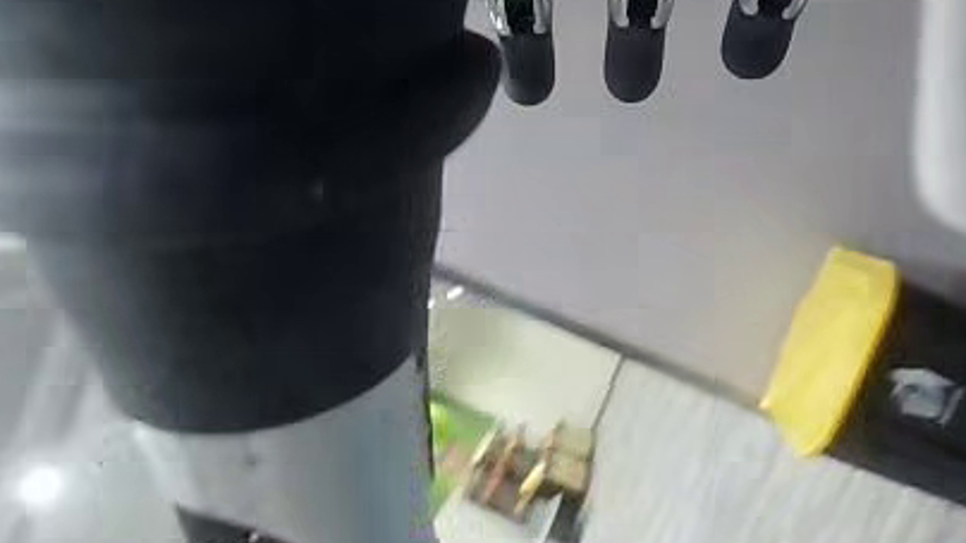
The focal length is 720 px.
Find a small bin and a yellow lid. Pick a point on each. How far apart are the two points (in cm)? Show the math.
Small bin: pixel (900, 383), depth ≈ 111.4 cm
Yellow lid: pixel (840, 319), depth ≈ 124.4 cm
Difference across the image ≈ 9.0 cm
Depth difference = 124.4 - 111.4 = 13.0 cm
Total distance = sqrt(difference across the image^2 + depth difference^2) = sqrt(9.0^2 + 13.0^2) = 15.8 cm
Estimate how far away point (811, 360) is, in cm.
128.9
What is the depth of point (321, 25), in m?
0.044
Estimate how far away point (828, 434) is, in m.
1.117
